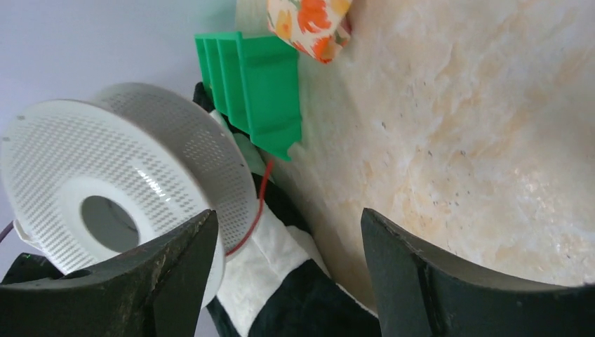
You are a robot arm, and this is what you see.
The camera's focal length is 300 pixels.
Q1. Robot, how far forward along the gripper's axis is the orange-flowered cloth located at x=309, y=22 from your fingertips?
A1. About 181 mm.

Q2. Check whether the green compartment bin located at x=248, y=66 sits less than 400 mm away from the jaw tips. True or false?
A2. True.

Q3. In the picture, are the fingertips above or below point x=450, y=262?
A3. Above.

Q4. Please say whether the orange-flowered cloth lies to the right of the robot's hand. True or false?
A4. True.

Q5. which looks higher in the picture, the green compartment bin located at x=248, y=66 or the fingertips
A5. The green compartment bin located at x=248, y=66.

